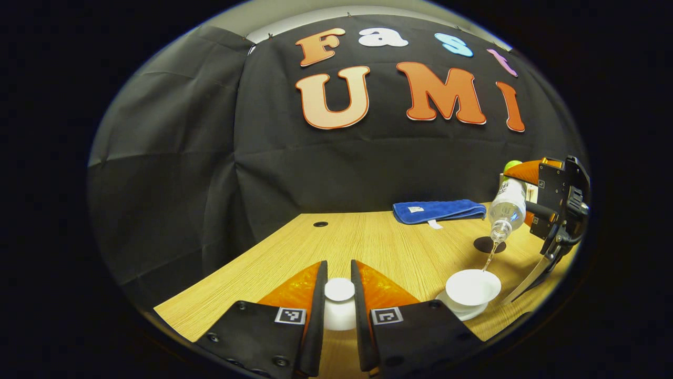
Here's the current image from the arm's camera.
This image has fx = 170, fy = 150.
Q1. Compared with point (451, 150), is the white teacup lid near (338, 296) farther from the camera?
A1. No.

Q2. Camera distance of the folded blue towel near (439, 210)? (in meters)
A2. Looks like 0.528 meters.

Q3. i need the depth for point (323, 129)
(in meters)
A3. 0.613 meters, roughly.

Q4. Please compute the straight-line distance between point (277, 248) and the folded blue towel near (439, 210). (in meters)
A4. They're about 0.550 meters apart.

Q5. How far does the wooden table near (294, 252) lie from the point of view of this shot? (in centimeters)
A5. Around 38.4 centimeters.

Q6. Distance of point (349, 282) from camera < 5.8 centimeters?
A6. No.

